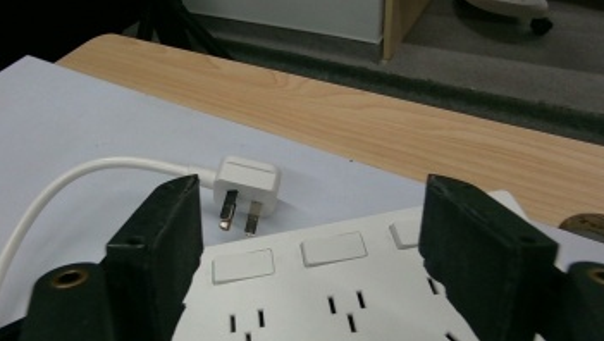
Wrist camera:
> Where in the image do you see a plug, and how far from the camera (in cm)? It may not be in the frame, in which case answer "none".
(248, 179), 20.0 cm
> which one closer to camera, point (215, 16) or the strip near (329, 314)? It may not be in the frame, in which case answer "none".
strip near (329, 314)
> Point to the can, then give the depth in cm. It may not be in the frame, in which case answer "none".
none
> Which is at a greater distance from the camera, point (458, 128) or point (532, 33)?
point (532, 33)
